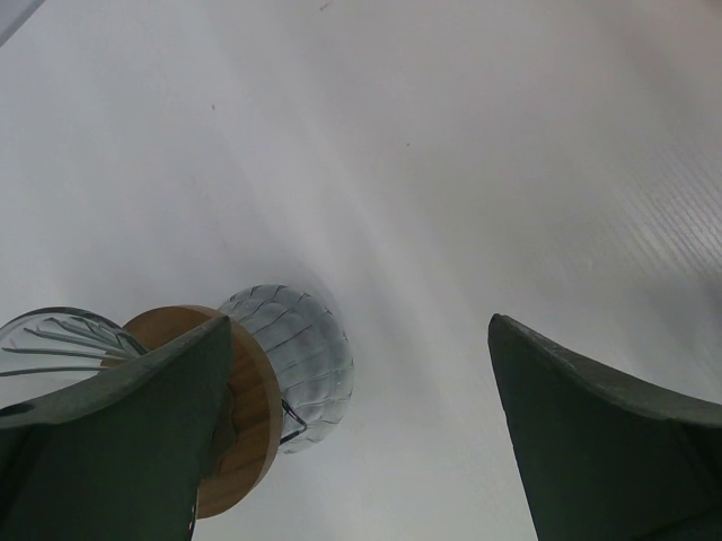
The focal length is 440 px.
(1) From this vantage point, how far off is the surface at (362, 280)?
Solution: Depth: 28.7 cm.
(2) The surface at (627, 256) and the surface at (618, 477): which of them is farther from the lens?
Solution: The surface at (627, 256) sits farther back.
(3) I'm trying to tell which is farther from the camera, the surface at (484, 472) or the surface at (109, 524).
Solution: The surface at (484, 472), I'd say.
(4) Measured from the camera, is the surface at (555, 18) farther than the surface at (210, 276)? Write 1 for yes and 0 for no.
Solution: 0
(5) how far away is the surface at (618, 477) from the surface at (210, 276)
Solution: It's about 29.3 cm.
